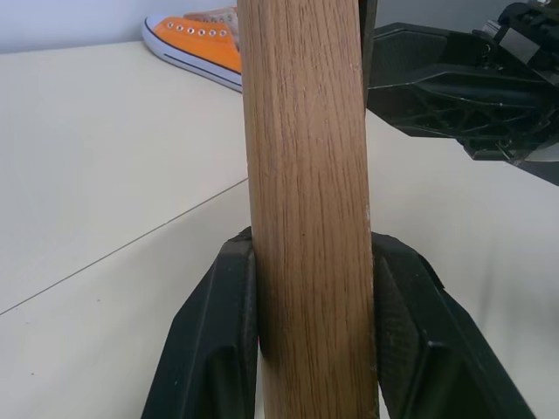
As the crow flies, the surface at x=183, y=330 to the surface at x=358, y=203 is 0.05m.
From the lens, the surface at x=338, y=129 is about 0.08m away.
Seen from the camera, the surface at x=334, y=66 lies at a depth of 0.08m.
